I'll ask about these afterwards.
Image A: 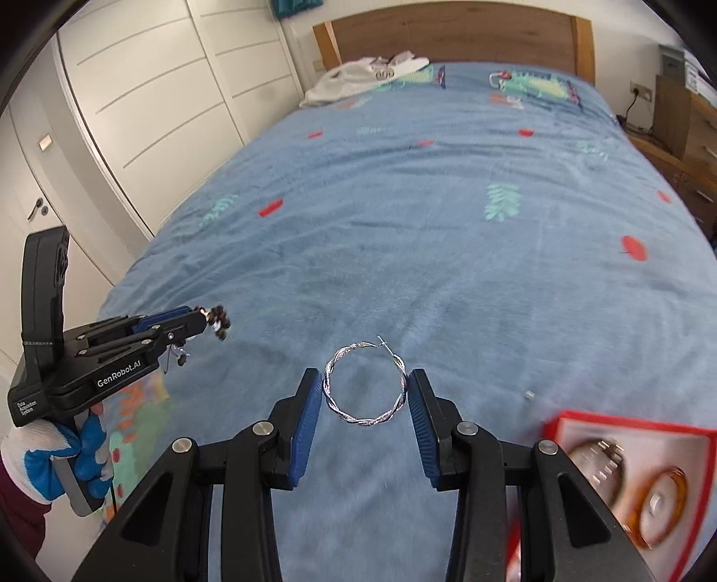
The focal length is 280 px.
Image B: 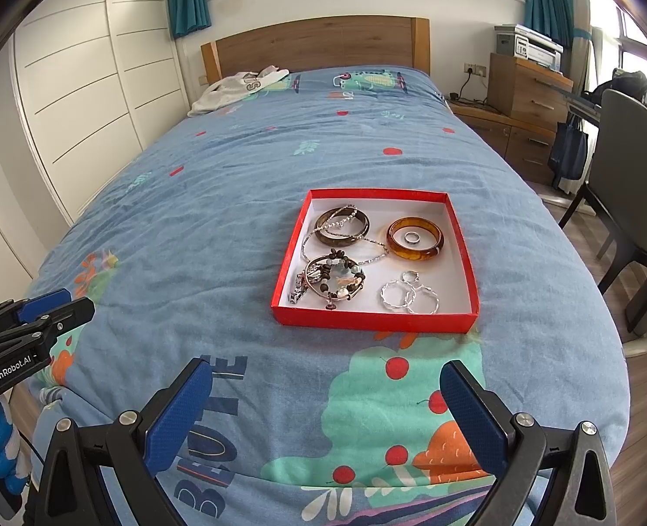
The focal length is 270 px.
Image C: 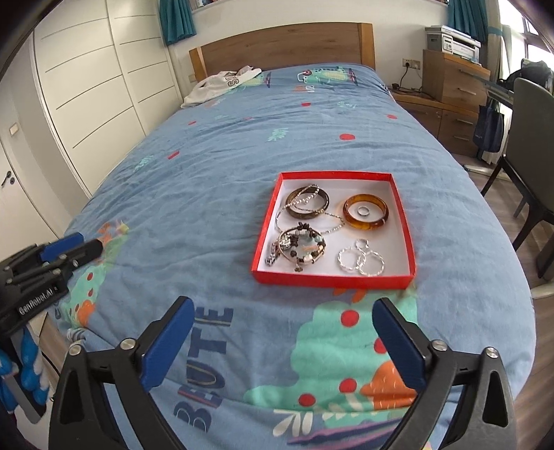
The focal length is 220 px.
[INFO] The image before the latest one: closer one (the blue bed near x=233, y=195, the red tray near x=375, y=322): the red tray
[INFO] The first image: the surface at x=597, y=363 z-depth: 16.9 cm
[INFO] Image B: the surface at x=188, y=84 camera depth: 164.0 cm
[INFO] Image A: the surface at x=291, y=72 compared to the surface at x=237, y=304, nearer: the surface at x=237, y=304
